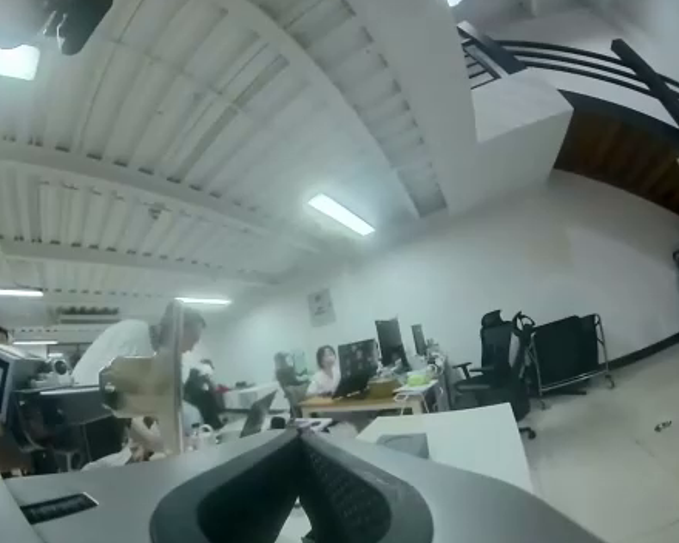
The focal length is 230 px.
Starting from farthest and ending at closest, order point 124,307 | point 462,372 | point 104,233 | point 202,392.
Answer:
point 124,307 → point 462,372 → point 104,233 → point 202,392

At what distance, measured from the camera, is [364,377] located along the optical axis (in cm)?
191.6

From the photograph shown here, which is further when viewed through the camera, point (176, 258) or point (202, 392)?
point (176, 258)

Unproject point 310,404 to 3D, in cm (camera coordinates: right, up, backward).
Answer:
(-23.8, -124.6, -194.1)

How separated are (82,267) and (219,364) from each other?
445.1 cm

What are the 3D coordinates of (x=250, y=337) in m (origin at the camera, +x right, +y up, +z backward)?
(-2.227, -1.634, -5.407)

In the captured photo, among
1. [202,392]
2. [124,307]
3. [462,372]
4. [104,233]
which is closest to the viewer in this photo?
[202,392]

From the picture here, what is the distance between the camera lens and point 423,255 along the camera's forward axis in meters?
4.107

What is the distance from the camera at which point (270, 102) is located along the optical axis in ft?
6.154

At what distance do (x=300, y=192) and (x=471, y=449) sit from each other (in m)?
3.230

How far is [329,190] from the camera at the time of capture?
10.907 ft

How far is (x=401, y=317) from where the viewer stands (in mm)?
4021

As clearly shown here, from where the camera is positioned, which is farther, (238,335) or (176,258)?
(238,335)

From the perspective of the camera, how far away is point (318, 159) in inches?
107.44

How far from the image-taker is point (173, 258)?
3.557 meters

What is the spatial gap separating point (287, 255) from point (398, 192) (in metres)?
2.589

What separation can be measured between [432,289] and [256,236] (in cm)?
312.9

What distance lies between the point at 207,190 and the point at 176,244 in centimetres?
134.2

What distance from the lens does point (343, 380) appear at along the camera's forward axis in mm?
1803

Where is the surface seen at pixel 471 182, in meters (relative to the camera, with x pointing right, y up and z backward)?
(1.950, 1.333, -3.301)

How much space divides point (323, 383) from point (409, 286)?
7.759ft

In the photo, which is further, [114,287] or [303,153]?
[114,287]

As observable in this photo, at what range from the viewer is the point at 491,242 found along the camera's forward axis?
3.652m
